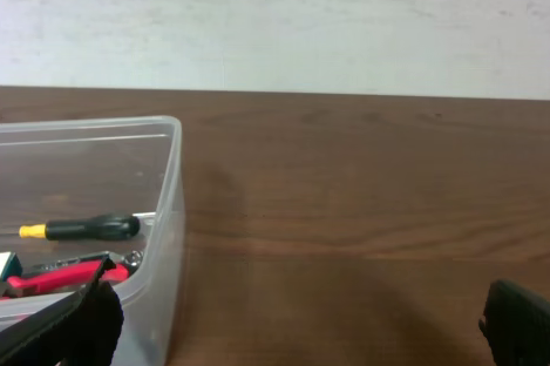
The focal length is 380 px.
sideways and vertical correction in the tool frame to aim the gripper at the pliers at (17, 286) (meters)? 0.186 left, 0.100 down
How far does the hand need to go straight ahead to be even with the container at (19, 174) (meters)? 0.218
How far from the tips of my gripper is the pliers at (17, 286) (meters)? 0.243
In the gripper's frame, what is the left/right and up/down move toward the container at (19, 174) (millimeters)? 240 left, 63 down
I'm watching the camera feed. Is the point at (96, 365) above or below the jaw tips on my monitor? below
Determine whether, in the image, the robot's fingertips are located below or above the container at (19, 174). below
